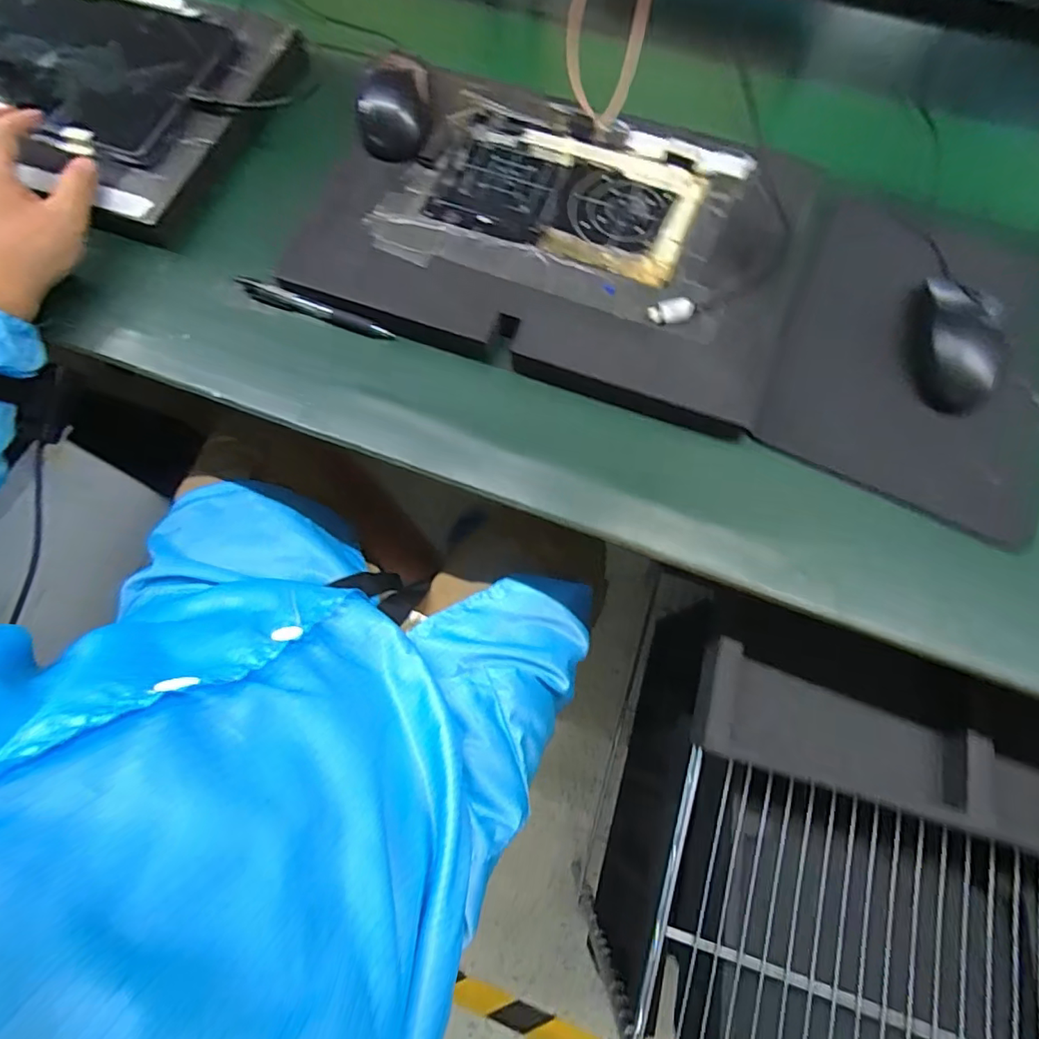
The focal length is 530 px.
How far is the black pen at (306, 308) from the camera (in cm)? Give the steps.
Edges: (236, 283), (395, 336)
Real size across the line of sight ≈ 13.8 cm
Size in the image = √((395 - 236)² + (336 - 283)²) = 168 px
Depth = focal length × real size / size in the image = 530 × 13.8 / 168 = 43.5 cm
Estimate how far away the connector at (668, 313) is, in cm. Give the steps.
Edges: (646, 315), (697, 307)
Real size across the line of sight ≈ 3.8 cm
Size in the image = √((697 - 646)² + (315 - 307)²) = 52 px
Depth = focal length × real size / size in the image = 530 × 3.8 / 52 = 38.7 cm
